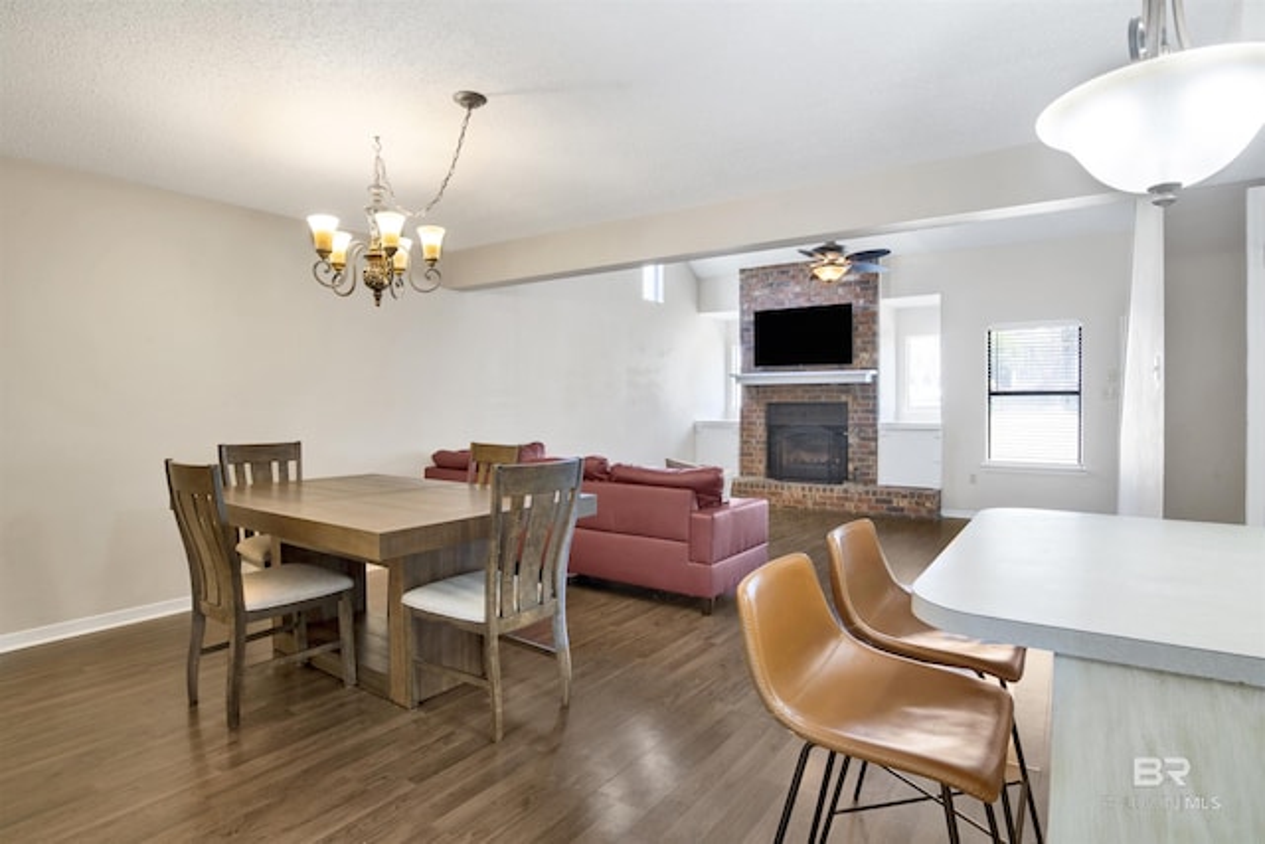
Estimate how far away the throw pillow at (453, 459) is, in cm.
494.1
